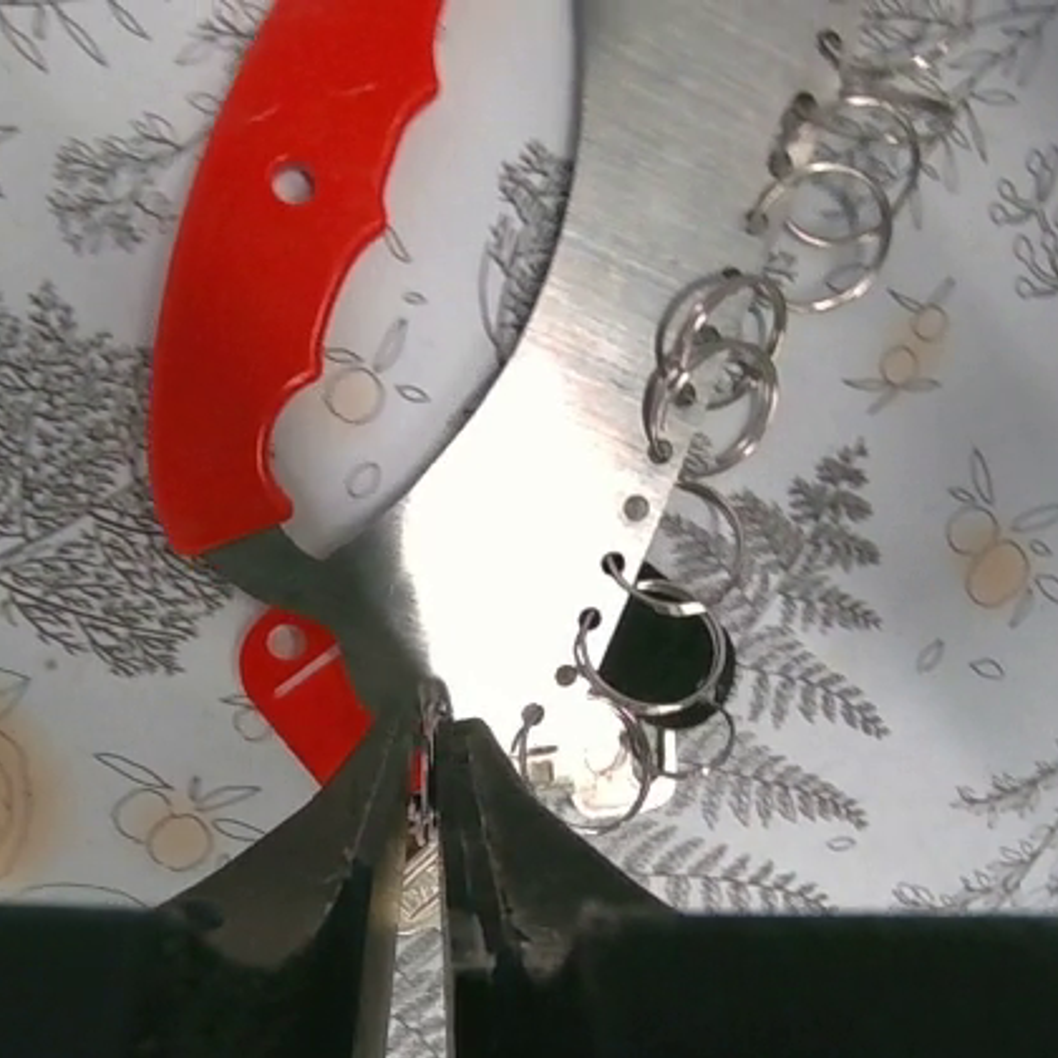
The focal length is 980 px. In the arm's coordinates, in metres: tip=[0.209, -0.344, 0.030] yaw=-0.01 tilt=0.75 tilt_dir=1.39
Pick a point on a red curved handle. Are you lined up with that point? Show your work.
Red curved handle: pixel (338, 74)
Going straight down, the gripper lands at: (401, 710)
Error right in the image ~ -0.009 m
Error up in the image ~ 0.101 m
Image right, in the arm's axes = (cos(yaw), sin(yaw)) = (cos(-0.01), sin(-0.01)) = (1.000, -0.010)
Image up, in the arm's axes = (-sin(yaw), cos(yaw)) = (0.010, 1.000)
Move = error right * image right + error up * image up = -0.009 * (1.000, -0.010) + 0.101 * (0.010, 1.000) = (-0.008, 0.101) m
New position = tip + move = (0.209, -0.344) + (-0.008, 0.101) = (0.201, -0.243) m
Length of the move = sqrt((-0.008)**2 + 0.101**2) = 0.101 m
Lined up (within 0.02 m)? 0.101 >= 0.02, so no
